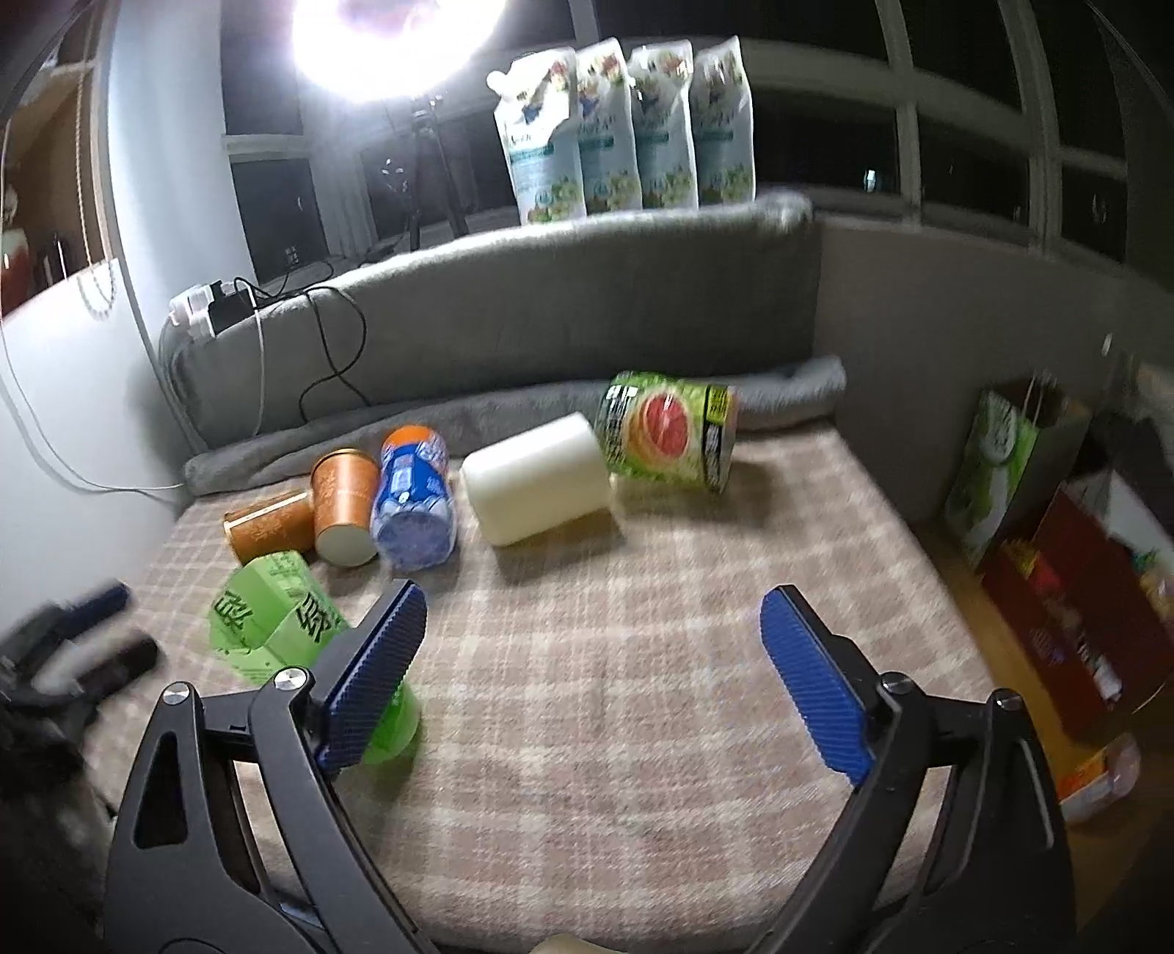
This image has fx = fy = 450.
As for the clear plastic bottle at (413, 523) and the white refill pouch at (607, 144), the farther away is the white refill pouch.
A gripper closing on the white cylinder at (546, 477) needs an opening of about 3.7 inches.
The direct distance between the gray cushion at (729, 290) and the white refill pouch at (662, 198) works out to 6.3 inches.
